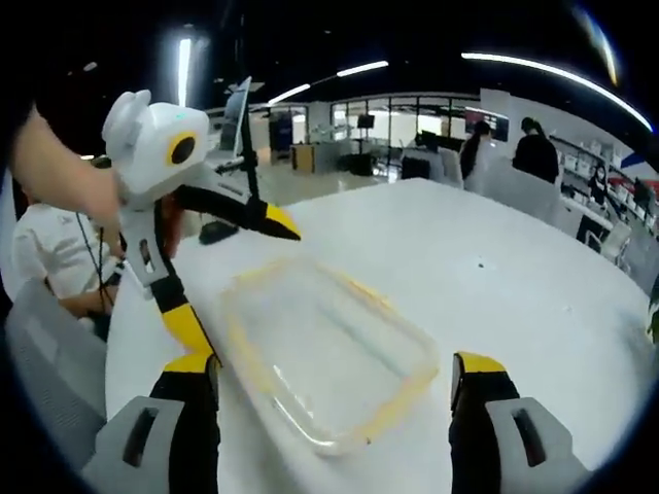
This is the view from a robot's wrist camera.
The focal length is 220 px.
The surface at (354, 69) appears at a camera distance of 127 inches.
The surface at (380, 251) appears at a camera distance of 15 inches.
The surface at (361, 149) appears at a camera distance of 168 inches.
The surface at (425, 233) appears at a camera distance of 17 inches.
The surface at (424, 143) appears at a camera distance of 139 inches.
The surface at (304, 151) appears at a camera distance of 168 inches.
